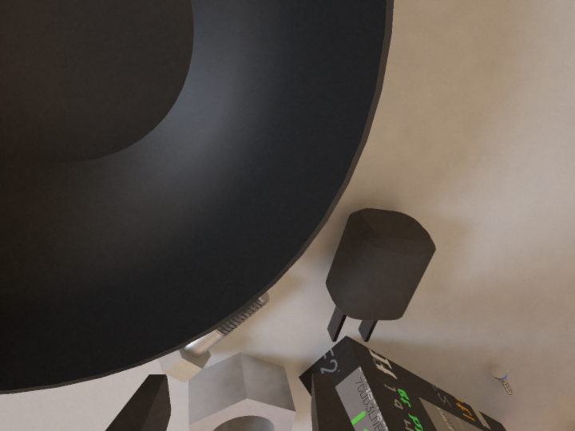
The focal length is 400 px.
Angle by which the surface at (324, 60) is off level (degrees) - 74 deg
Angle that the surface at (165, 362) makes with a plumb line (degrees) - 30 deg
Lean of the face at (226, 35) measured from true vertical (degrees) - 54 deg
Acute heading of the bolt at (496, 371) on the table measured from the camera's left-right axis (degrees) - 58 deg
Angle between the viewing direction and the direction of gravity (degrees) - 33 deg
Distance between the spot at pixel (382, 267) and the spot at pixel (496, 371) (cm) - 12.6cm
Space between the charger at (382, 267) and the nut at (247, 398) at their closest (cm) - 3.1cm
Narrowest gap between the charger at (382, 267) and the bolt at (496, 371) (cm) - 9.3cm
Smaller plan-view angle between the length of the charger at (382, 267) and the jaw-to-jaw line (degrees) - 76 deg
